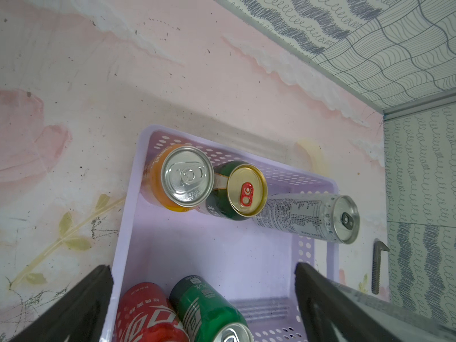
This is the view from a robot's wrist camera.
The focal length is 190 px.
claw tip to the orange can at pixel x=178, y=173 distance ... 3.9 inches
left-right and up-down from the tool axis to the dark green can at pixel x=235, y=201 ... right 1.4 inches, then down 1.4 inches
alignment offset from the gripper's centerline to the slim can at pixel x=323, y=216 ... right 5.7 inches, then down 2.6 inches
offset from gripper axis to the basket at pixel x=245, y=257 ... right 2.9 inches, then down 7.7 inches
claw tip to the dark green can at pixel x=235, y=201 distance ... 4.6 inches
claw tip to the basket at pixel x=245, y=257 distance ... 10.6 inches
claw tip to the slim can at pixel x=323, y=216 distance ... 7.8 inches
